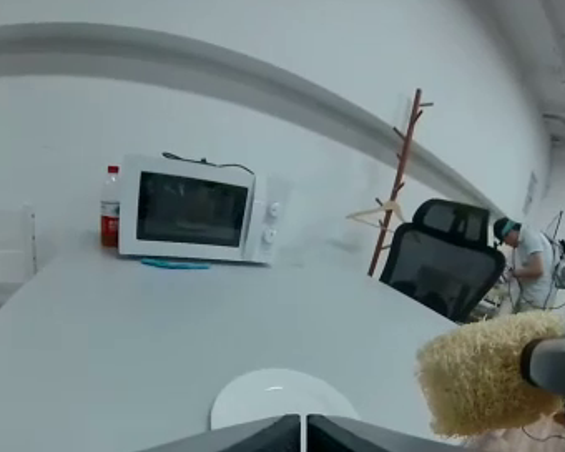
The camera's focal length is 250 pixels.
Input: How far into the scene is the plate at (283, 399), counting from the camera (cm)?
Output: 21.7 centimetres
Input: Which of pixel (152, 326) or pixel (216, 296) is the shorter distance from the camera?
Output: pixel (152, 326)
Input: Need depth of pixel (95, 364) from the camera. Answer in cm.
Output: 21.7 centimetres
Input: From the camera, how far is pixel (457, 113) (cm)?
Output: 149.4 centimetres
